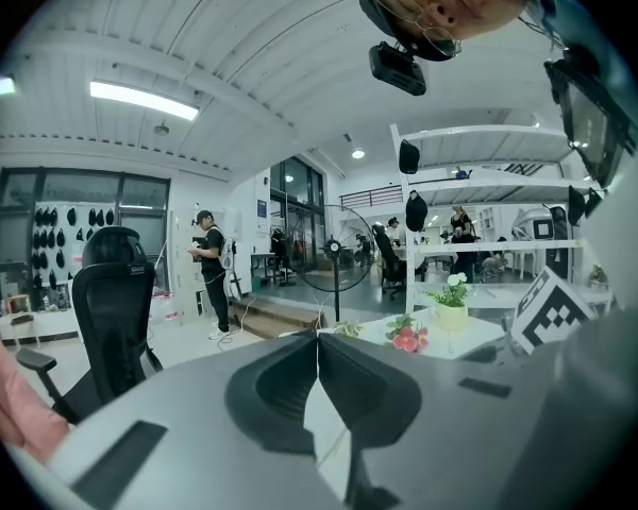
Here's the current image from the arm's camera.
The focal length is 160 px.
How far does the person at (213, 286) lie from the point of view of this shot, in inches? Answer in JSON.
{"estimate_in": 69.4}
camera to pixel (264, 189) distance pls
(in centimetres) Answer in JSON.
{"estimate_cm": 402.4}
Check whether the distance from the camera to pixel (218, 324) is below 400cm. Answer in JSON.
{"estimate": true}
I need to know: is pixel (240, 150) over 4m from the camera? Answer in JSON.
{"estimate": false}
